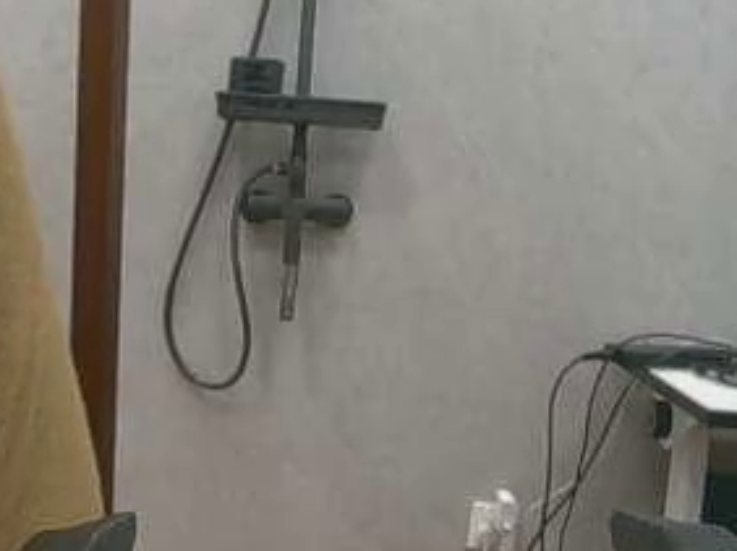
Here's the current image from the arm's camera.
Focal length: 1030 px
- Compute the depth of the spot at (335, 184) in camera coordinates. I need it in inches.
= 72.1
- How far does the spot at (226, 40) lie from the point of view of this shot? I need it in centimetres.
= 180.1
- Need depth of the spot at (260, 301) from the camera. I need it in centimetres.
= 184.2
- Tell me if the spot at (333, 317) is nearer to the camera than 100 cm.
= no
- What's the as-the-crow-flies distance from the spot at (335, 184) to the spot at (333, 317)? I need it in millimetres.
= 238
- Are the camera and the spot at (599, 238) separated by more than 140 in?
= no
